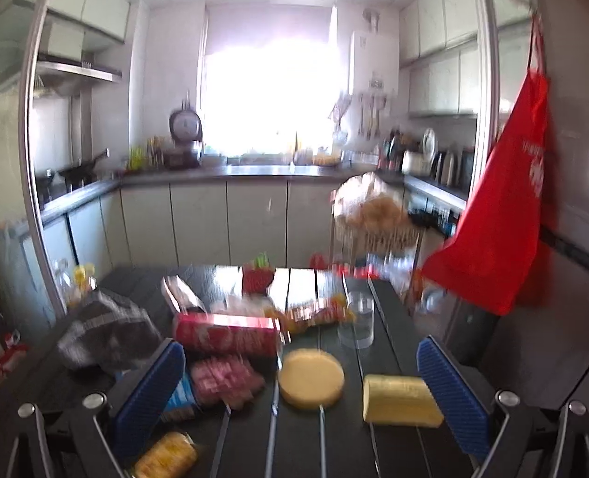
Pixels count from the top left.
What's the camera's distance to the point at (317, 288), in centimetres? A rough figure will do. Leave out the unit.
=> 61
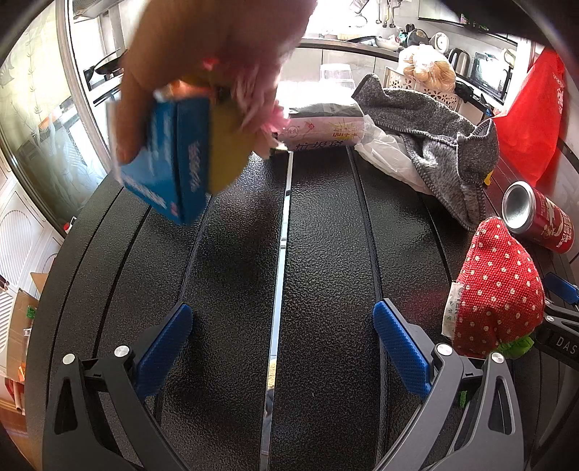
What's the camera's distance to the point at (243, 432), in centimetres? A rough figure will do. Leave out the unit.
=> 8
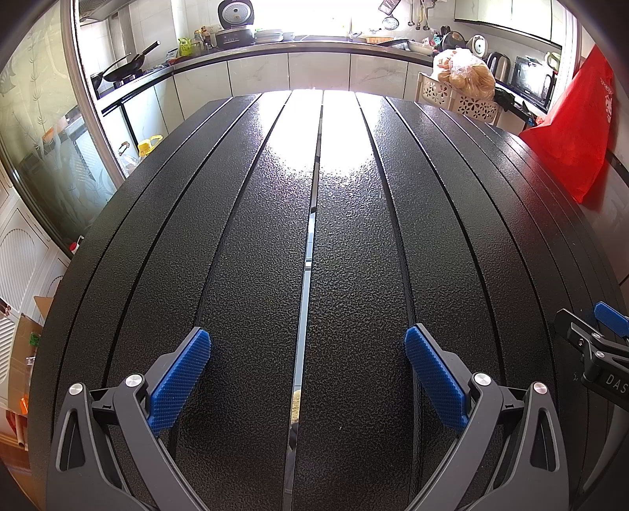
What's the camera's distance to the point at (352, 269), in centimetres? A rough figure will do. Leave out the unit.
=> 14
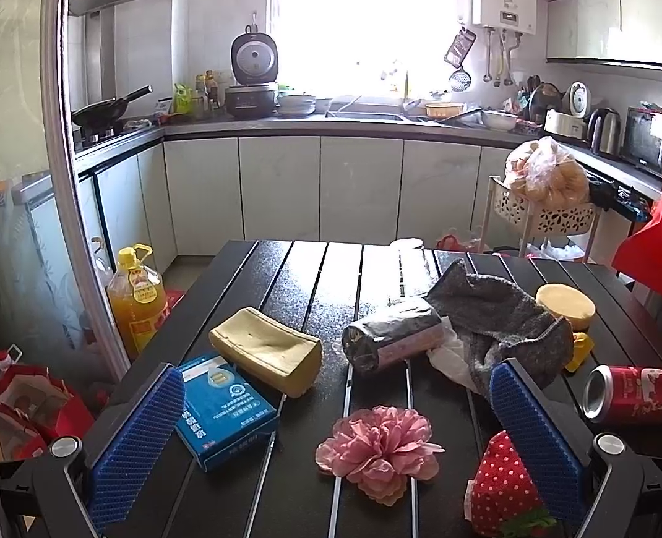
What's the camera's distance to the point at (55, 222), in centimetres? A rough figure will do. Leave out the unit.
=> 87
